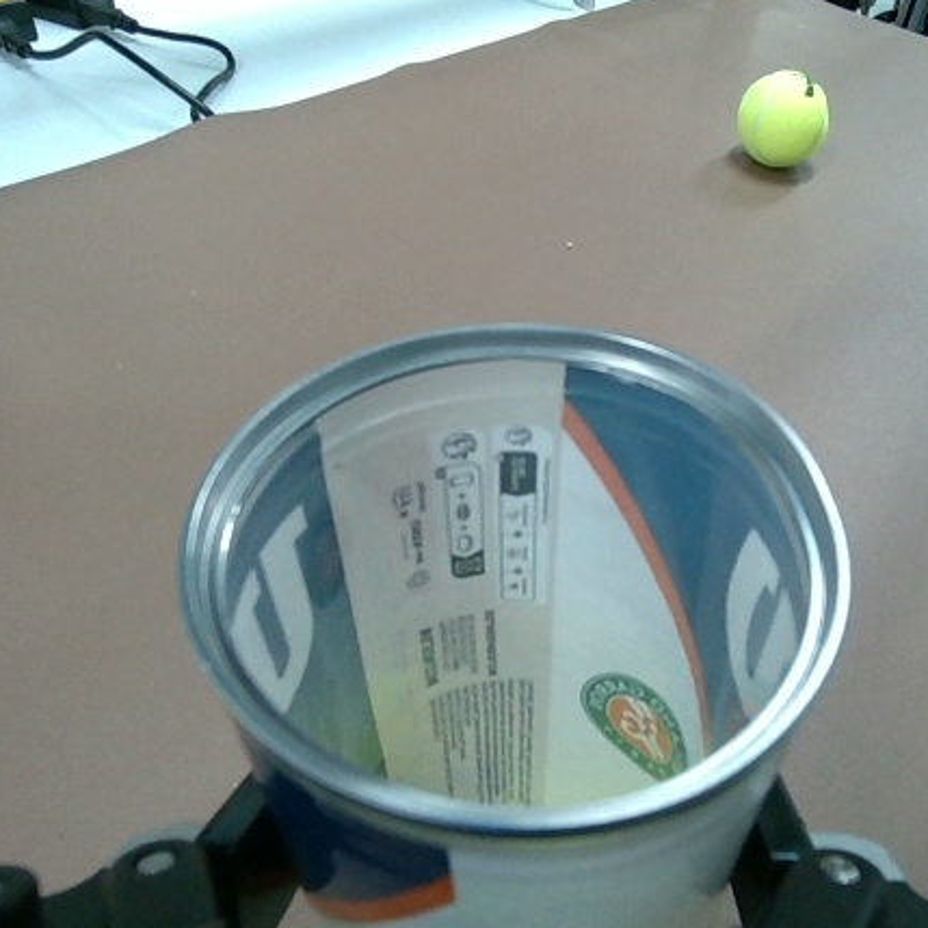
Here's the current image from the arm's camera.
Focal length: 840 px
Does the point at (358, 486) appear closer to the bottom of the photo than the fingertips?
no

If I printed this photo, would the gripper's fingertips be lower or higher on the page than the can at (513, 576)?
lower

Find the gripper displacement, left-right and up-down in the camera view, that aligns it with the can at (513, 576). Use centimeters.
0.1 centimeters left; 4.7 centimeters up

